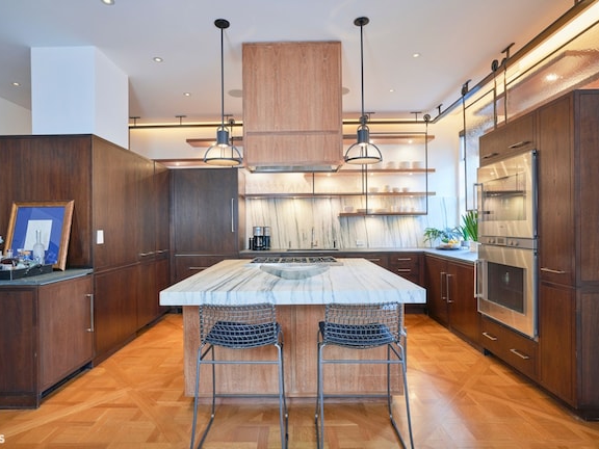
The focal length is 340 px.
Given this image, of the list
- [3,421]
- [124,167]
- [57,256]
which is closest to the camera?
[3,421]

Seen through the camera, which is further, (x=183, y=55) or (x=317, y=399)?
(x=183, y=55)

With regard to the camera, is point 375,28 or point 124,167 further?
point 124,167

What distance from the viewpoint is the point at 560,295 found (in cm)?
230

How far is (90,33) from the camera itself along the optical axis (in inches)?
112

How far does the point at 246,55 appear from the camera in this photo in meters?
3.04

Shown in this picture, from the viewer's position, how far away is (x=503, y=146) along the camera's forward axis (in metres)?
2.92

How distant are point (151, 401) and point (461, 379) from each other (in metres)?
2.41

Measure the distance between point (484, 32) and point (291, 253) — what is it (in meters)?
3.20

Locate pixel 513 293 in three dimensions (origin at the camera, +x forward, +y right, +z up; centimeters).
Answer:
(275, 172, -56)

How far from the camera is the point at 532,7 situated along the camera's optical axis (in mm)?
2636

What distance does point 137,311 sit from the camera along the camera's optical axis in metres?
3.81

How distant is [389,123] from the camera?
207 inches

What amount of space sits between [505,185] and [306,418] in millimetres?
2379

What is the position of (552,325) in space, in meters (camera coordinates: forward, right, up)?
(2.36, 1.74, -0.70)

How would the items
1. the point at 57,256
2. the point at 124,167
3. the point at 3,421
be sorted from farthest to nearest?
the point at 124,167 > the point at 57,256 > the point at 3,421

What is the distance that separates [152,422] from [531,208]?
3.03 m

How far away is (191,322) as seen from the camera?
7.52 ft

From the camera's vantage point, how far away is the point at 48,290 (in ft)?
7.89

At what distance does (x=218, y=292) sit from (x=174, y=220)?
3167 mm

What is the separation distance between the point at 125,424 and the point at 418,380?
2164 mm

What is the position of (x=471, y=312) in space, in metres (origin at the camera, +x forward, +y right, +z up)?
(3.49, 1.76, -0.90)

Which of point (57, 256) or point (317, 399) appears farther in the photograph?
point (57, 256)
